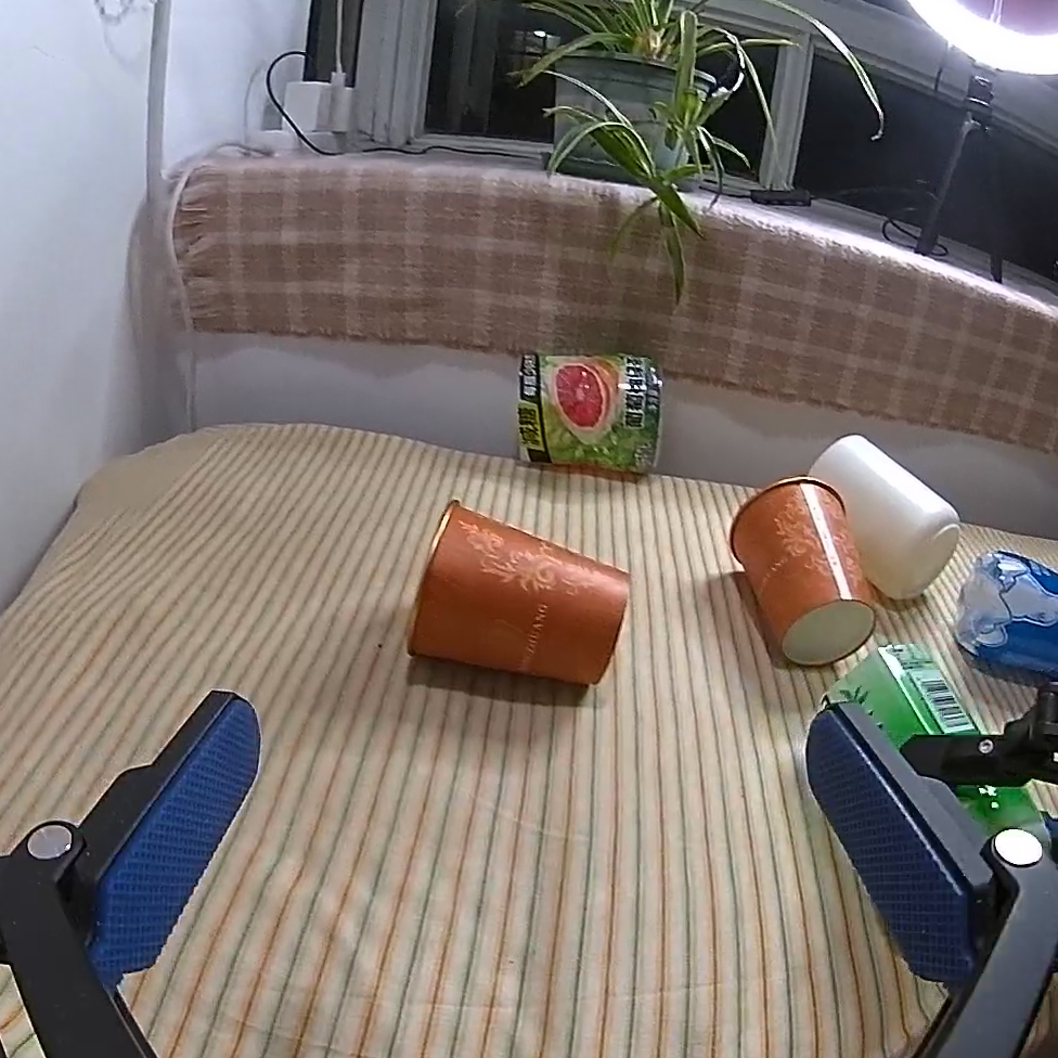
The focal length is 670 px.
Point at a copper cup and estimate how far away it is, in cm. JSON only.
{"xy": [508, 598], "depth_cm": 26.8}
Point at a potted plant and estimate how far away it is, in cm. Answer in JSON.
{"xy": [634, 100], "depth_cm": 48.2}
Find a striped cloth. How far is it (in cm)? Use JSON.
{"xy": [502, 946], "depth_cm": 19.0}
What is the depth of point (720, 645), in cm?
33.4
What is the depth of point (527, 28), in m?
0.981
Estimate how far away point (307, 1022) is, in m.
0.154
